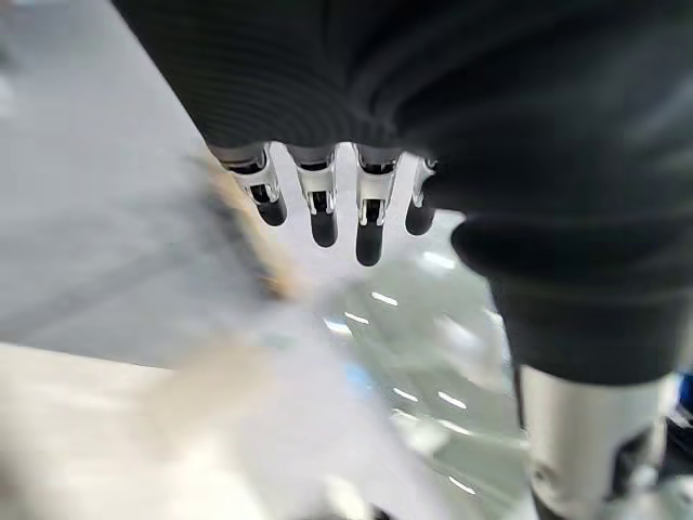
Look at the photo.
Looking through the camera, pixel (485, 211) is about 6.5 cm away.
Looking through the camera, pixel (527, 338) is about 8.5 cm away.
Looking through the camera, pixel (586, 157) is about 5.0 cm away.
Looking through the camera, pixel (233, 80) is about 6.3 cm away.
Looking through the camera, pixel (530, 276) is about 7.0 cm away.
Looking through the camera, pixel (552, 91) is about 4.5 cm away.
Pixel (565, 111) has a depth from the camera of 4.6 cm.
